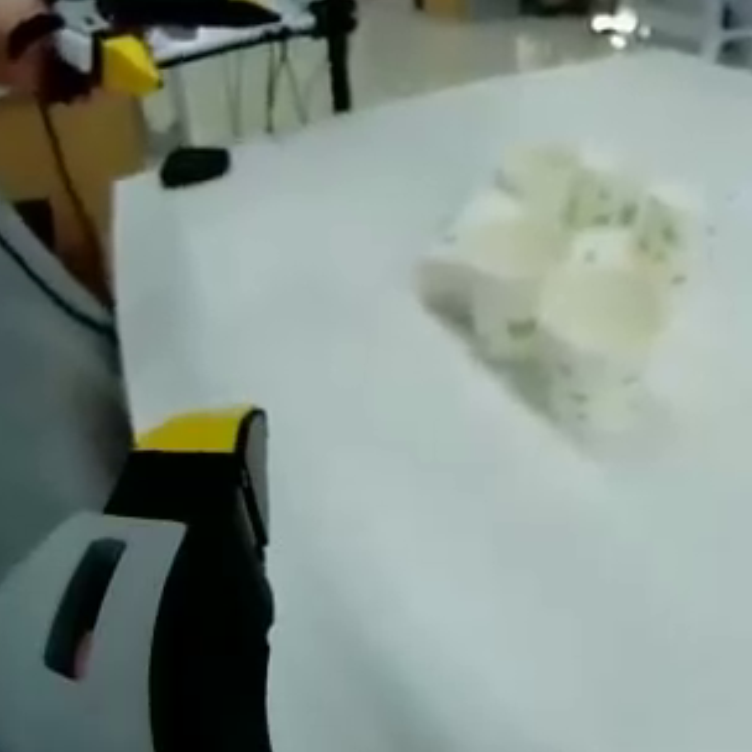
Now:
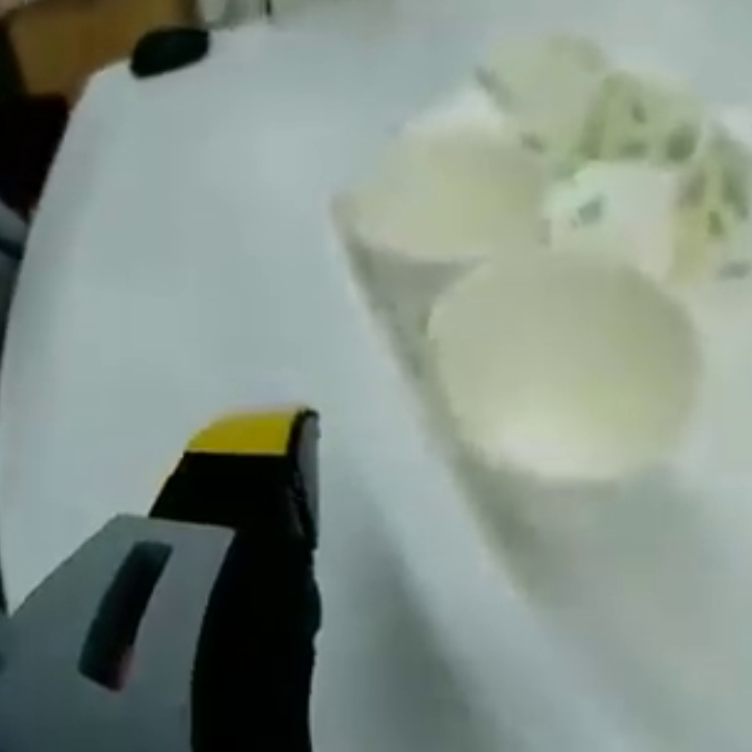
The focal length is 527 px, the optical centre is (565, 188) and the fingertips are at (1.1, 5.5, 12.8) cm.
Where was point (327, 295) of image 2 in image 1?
[424, 335]
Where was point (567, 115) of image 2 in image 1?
[557, 198]
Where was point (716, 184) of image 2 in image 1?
[657, 232]
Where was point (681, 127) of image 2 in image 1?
[630, 200]
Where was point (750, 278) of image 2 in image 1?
[686, 284]
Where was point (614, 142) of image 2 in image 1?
[587, 214]
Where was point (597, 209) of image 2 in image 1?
[592, 255]
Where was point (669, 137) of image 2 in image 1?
[621, 209]
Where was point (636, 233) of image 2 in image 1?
[617, 262]
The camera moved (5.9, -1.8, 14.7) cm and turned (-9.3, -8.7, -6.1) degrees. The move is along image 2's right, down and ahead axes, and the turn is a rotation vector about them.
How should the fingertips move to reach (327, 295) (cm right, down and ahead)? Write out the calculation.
In image 1: (424, 335)
Lens distortion: significant, but it mostly cancels in the depth
With the camera's turn undone = (424, 335) rotated by (9.3, 8.7, 6.1) degrees = (500, 233)
Shift in x = 500 - 327 = 173 px
Pixels from centre = 500 - 565 = -65 px
Depth = (focal length × move right - pixels from centre × move ahead) / shift = (527 × 5.9 - (-65) × 14.7) / 173 = (3109.3 - (-955.5)) / 173 = 4064.8 / 173 = 23.5 cm
Right of the camera ≈ -11.6 cm
Down from the camera ≈ 5.2 cm
From the fingertips = (right, down, depth) - fingertips = (-11.6, 5.2, 23.5) - (1.1, 5.5, 12.8) = (-12.7, -0.3, 10.7) cm
Between the fingers? no
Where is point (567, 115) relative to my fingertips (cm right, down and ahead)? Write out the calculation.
In image 1: (557, 198)
Lens distortion: small
With the camera's turn undone = (557, 198) rotated by (9.3, 8.7, 6.1) degrees = (641, 115)
Shift in x = 641 - 567 = 74 px
Pixels from centre = 641 - 565 = 76 px
Depth = (focal length × move right - pixels from centre × move ahead) / shift = (527 × 5.9 - 76 × 14.7) / 74 = (3109.3 - 1117.2) / 74 = 1992.1 / 74 = 26.9 cm
Right of the camera = (x - centre x) × depth / focal length = (567 - 565) × 26.9 / 527 = 0.1 cm
Down from the camera = (y - centre y) × depth / focal length = (115 - 188) × 26.9 / 527 = -3.7 cm
From the fingertips = (right, down, depth) - fingertips = (0.1, -3.7, 26.9) - (1.1, 5.5, 12.8) = (-1.0, -9.2, 14.1) cm
Between the fingers? no
